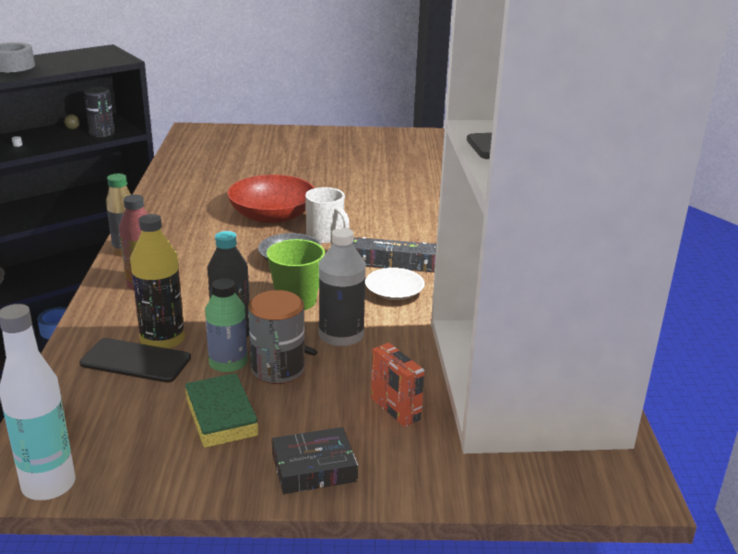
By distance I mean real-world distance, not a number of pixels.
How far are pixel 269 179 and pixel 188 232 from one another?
0.699ft

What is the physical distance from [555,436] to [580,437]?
32 millimetres

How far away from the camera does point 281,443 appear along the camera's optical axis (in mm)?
1032

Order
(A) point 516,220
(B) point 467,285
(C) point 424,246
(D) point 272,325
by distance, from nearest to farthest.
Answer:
(A) point 516,220 → (D) point 272,325 → (B) point 467,285 → (C) point 424,246

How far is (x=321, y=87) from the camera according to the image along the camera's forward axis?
406.1 cm

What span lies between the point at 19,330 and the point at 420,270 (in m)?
0.74

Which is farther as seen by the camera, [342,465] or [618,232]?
[342,465]

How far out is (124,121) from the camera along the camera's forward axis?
245.0 centimetres

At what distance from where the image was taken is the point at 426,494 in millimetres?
1002

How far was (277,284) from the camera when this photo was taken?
1.33 meters

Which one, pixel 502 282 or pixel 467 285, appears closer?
pixel 502 282

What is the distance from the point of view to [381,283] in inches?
55.97

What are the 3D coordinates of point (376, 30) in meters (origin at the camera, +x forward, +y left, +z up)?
(4.120, -0.037, 1.171)

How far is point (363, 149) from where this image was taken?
1975 mm

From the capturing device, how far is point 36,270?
97.80 inches

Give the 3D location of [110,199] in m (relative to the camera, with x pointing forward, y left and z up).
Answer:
(1.445, 0.432, 0.129)

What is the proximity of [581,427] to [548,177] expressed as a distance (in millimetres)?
340
